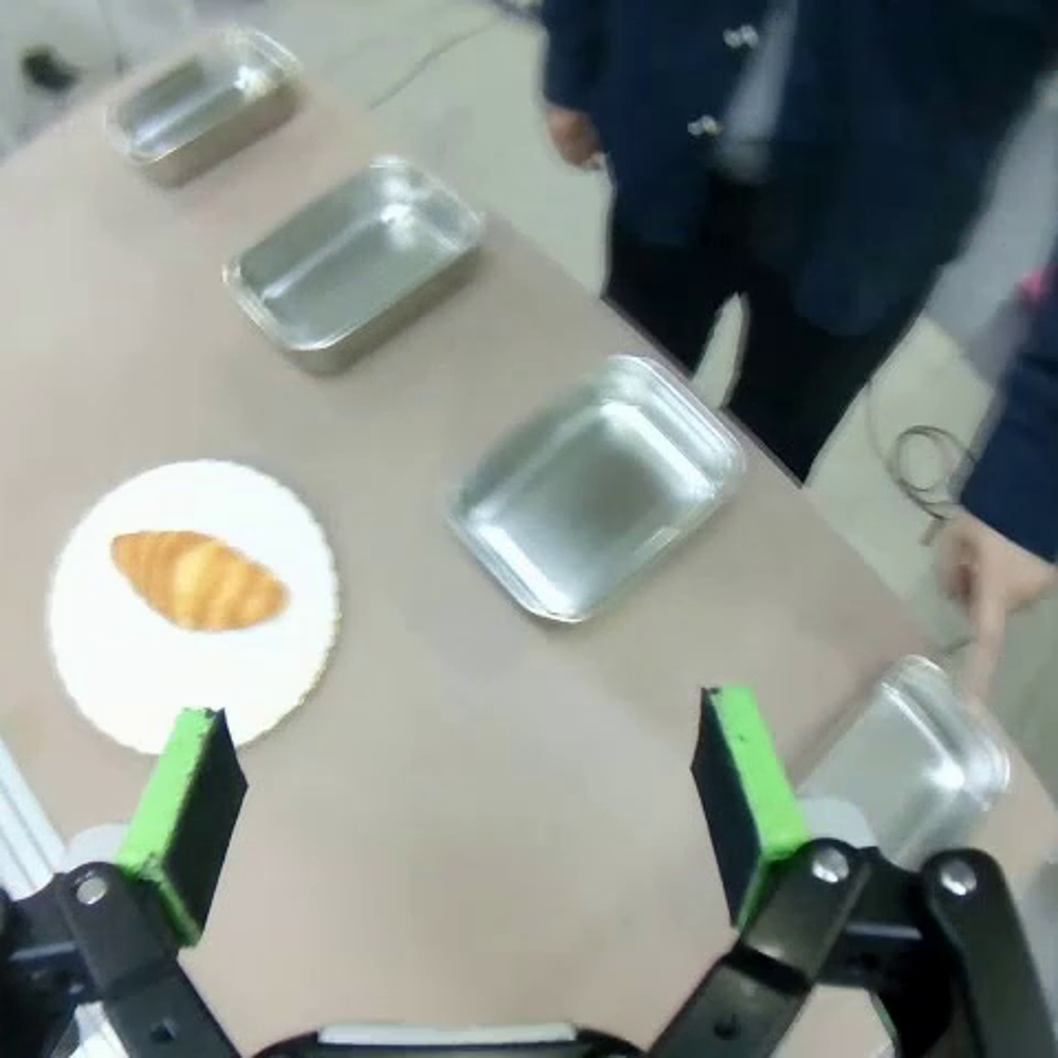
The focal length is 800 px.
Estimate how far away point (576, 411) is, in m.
0.576
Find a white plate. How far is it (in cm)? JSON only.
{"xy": [135, 671], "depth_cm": 55.5}
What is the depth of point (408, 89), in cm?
194.4
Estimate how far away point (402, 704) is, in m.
0.543
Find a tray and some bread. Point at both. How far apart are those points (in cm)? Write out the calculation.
Tray: at (613, 474), depth ≈ 58.4 cm
Bread: at (192, 578), depth ≈ 53.4 cm
Offset in the image plane ≈ 30.9 cm
Depth offset = 58.4 - 53.4 = 5.0 cm
Distance = √(offset in the image plane² + depth offset²) = √(30.9² + 5.0²) = 31.3 cm
